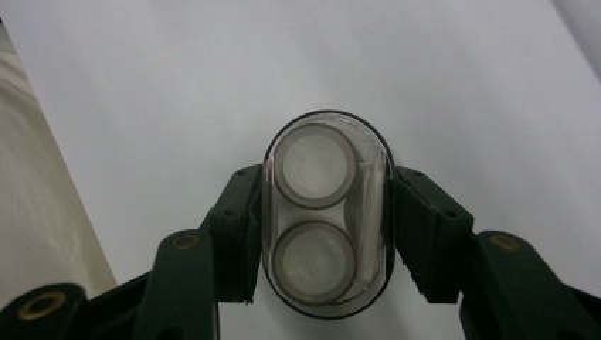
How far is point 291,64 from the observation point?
0.12 m

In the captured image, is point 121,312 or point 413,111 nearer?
point 121,312

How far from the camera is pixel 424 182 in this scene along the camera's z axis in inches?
3.20

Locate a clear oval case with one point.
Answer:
(326, 213)

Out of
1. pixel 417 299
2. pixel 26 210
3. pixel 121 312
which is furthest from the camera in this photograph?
pixel 26 210

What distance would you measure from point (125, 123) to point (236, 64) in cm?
5.2

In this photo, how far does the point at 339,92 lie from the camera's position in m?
0.12

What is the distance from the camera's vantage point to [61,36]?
130 millimetres

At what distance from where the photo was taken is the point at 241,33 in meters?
0.12

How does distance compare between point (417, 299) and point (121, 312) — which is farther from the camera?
point (417, 299)

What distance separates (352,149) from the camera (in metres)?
0.08

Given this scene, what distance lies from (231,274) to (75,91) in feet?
0.37

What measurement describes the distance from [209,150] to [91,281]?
84 mm

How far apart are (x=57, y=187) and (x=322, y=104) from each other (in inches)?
5.15

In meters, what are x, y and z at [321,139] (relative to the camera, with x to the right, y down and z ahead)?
(0.005, -0.008, 0.080)

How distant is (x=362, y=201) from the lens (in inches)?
3.11

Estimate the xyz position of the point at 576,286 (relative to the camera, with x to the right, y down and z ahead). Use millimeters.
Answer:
(99, 42, 110)

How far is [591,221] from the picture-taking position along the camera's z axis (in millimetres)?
111
